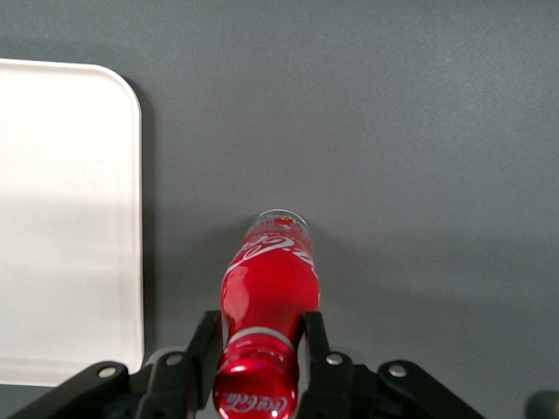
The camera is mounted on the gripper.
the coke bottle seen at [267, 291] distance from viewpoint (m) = 0.152
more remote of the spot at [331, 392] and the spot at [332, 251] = spot at [332, 251]
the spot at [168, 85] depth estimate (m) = 0.266
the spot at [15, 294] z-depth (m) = 0.289
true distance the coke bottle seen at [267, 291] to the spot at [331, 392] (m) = 0.068
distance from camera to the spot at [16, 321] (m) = 0.293
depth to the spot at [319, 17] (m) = 0.259
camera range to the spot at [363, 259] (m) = 0.290
